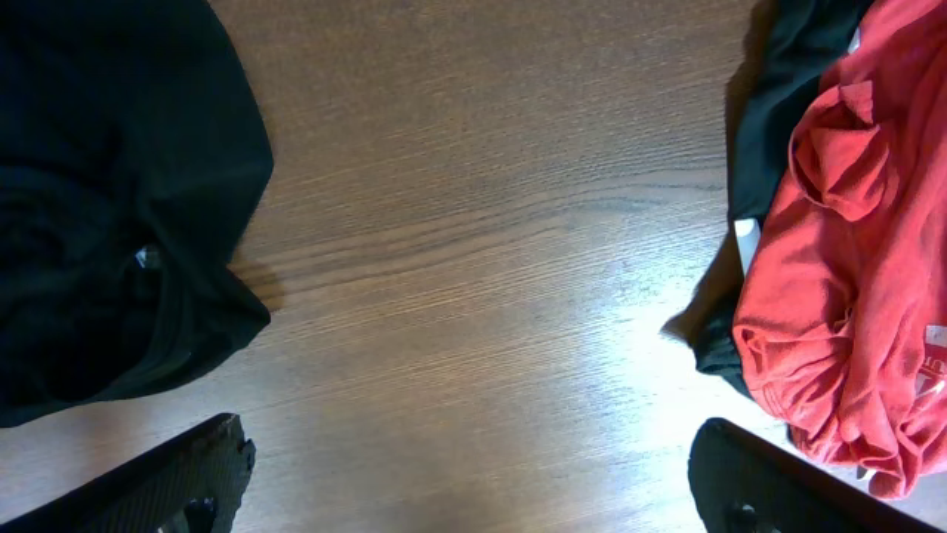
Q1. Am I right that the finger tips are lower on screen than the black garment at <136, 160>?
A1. yes

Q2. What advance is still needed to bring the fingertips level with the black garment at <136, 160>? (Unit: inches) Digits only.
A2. 7.4

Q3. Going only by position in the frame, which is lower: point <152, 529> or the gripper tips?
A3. point <152, 529>

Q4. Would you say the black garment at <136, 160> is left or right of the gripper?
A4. left

